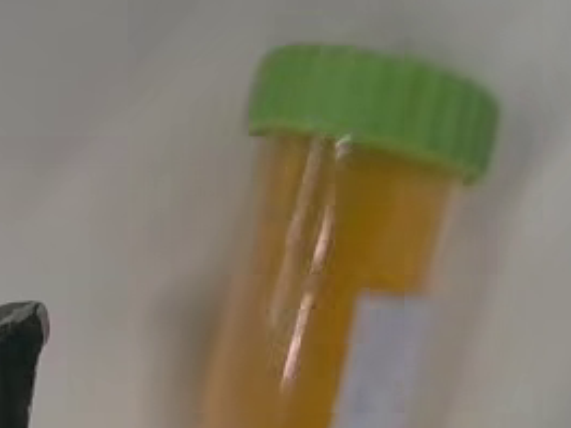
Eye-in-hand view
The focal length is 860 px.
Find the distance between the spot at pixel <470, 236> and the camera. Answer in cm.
Maybe 14.2 cm.
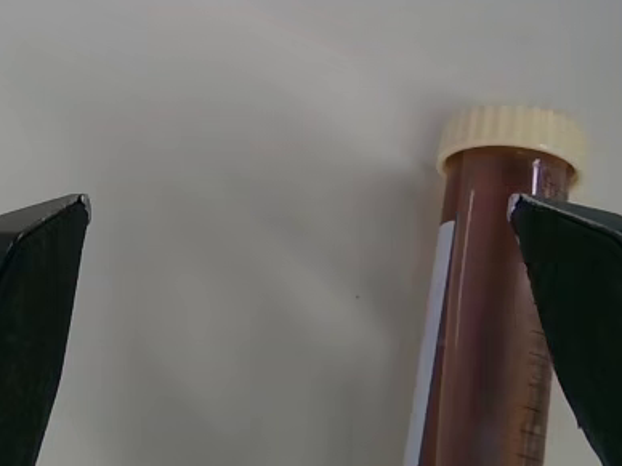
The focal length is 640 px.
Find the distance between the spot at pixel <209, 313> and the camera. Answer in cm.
Maybe 16.3 cm.
